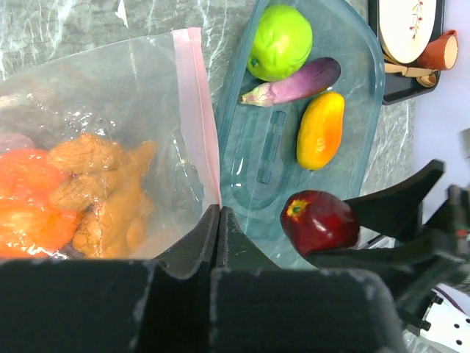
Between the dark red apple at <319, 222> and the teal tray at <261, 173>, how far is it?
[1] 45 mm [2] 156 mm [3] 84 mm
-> 2
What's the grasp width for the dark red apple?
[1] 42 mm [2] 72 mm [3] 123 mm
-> 2
